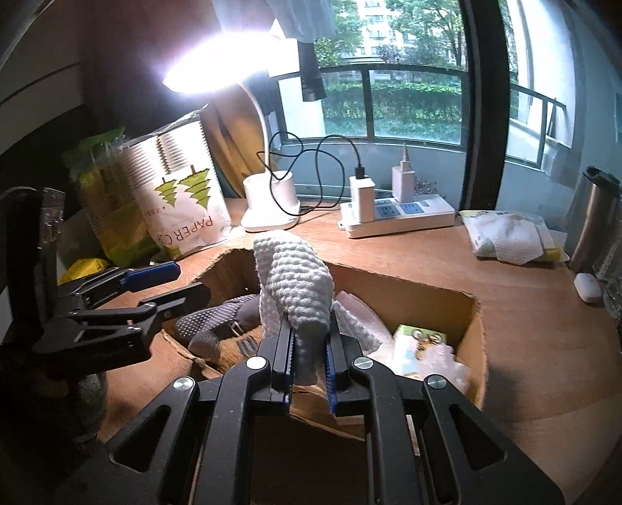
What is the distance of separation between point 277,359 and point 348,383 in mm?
26

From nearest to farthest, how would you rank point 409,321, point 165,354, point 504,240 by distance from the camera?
1. point 409,321
2. point 165,354
3. point 504,240

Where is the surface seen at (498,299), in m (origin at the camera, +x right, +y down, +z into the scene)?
(0.238, 0.057, 0.223)

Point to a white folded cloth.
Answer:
(358, 319)

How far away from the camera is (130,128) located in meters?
0.308

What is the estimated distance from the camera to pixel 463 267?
0.907 ft

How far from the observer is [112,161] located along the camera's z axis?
0.913 feet

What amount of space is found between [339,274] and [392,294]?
5.3 cm

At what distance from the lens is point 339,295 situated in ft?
0.729

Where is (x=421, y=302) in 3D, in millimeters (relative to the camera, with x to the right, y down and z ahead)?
(100, 42, 188)

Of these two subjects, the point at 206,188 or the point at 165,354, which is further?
the point at 206,188

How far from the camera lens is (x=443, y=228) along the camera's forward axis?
35.1 centimetres

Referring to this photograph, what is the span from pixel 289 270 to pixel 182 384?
0.063 meters

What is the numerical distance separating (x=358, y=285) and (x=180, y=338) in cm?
17.8

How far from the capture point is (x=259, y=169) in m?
0.446

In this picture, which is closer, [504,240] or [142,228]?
[504,240]

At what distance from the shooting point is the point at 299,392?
0.478 ft

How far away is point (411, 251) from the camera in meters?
0.321
